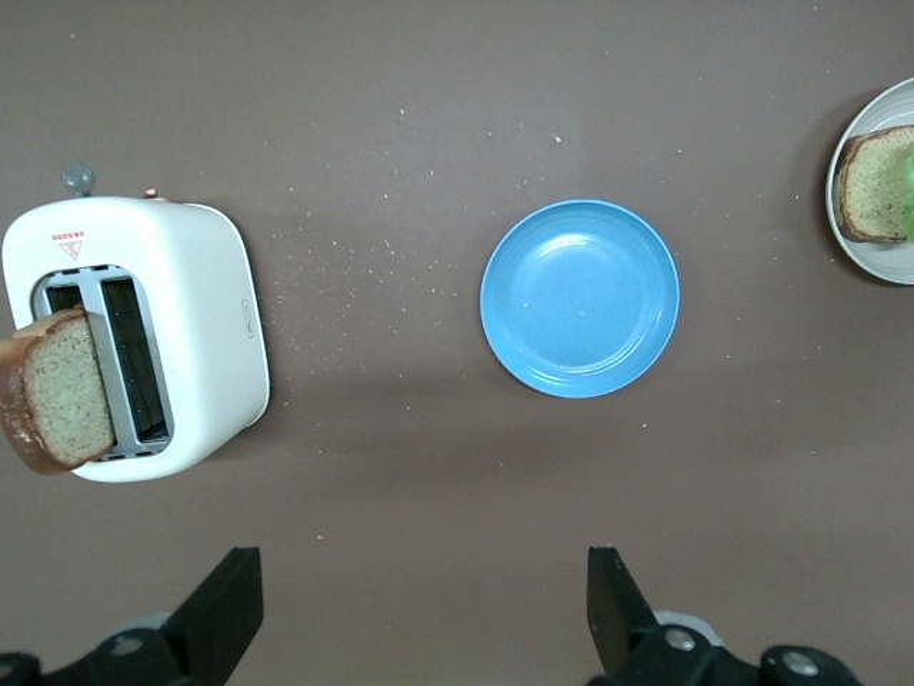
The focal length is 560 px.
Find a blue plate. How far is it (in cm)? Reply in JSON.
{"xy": [579, 299], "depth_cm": 56.7}
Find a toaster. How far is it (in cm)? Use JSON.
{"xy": [157, 270], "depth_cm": 40.8}
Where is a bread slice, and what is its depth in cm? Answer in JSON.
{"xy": [54, 418], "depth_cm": 37.3}
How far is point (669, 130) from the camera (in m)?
0.545
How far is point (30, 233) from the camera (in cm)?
39.9
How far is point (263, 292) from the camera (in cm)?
57.1
